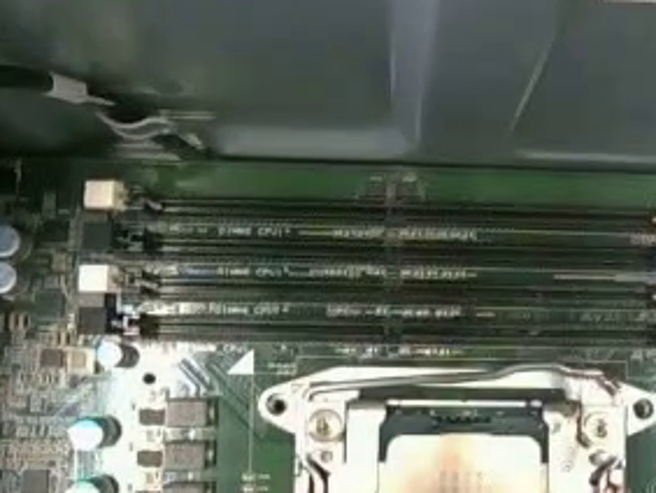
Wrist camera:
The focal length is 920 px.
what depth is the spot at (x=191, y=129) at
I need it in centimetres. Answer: 24.0cm
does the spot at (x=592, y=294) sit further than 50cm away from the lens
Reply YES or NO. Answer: NO
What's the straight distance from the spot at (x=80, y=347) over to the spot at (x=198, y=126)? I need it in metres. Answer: 0.064m
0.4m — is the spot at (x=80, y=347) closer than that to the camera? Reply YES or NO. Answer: YES
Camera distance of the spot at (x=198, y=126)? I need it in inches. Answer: 9.4in
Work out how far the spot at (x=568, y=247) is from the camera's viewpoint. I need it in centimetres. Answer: 23.8cm
